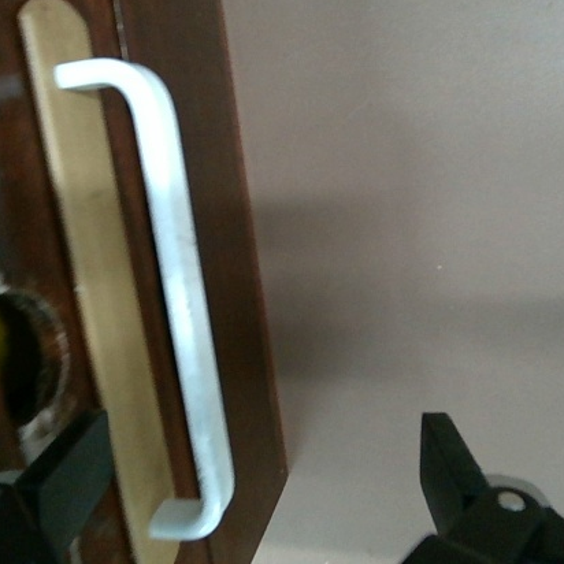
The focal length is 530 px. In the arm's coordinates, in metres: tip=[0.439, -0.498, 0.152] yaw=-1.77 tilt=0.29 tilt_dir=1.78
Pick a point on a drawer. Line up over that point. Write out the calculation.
Drawer: pixel (91, 318)
Where the gripper would land: (352, 291)
Offset right in the picture ~ -0.056 m
Offset up in the picture ~ 0.038 m, ignoring height (the point only appears below the landing spot because of the viewpoint)
Picture right, in the arm's axes = (cos(yaw), sin(yaw)) = (cos(-1.77), sin(-1.77)) = (-0.198, -0.980)
Picture up, in the arm's axes = (-sin(yaw), cos(yaw)) = (0.980, -0.198)
Move = offset right * picture right + offset up * picture up = -0.056 * (-0.198, -0.980) + 0.038 * (0.980, -0.198) = (0.048, 0.047) m
Goal = tip + move = (0.439, -0.498) + (0.048, 0.047) = (0.487, -0.451) m
Distance to move = sqrt(0.048**2 + 0.047**2) = 0.067 m
Lined up before moving (within 0.02 m)? 0.067 >= 0.02, so no
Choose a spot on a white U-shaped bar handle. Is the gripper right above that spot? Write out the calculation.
White U-shaped bar handle: pixel (178, 304)
Where the gripper would land: (352, 291)
Offset right in the picture ~ -0.029 m
Offset up in the picture ~ 0.041 m, ignoring height (the point only appears below the landing spot because of the viewpoint)
Picture right, in the arm's axes = (cos(yaw), sin(yaw)) = (cos(-1.77), sin(-1.77)) = (-0.198, -0.980)
Picture up, in the arm's axes = (-sin(yaw), cos(yaw)) = (0.980, -0.198)
Move = offset right * picture right + offset up * picture up = -0.029 * (-0.198, -0.980) + 0.041 * (0.980, -0.198) = (0.046, 0.020) m
Goal = tip + move = (0.439, -0.498) + (0.046, 0.020) = (0.485, -0.478) m
Distance to move = sqrt(0.046**2 + 0.020**2) = 0.050 m
Lined up (within 0.02 m)? 0.050 >= 0.02, so no
